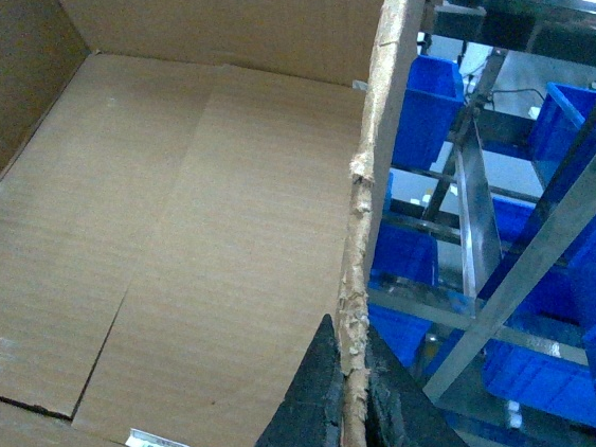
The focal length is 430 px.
How far from the camera would you say the surface at (506, 423) is?
roughly 919 millimeters
Identify the one closer to the camera: the surface at (163, 439) or the surface at (321, 275).
the surface at (163, 439)
If I'm looking through this camera, how far away is the surface at (79, 323)?
roughly 277 millimeters
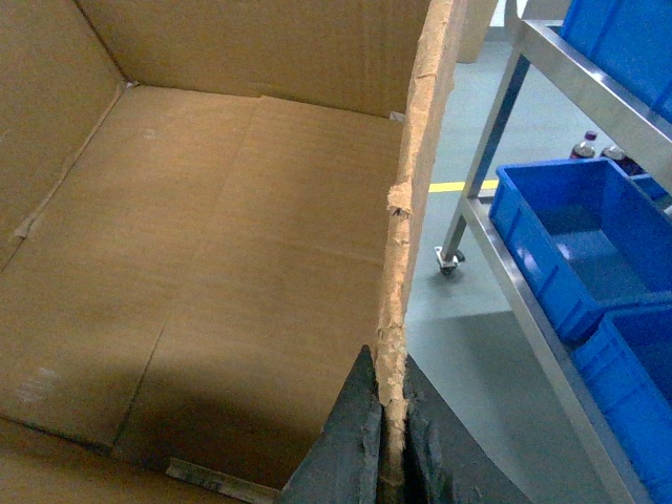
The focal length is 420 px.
How far from the camera would you say the surface at (160, 85) is?
roughly 384 millimeters
Identify the one closer to the camera: the surface at (352, 176) or the surface at (142, 434).
the surface at (142, 434)
If I'm looking through this camera, how far away is the surface at (394, 223)?
roughly 88 millimeters
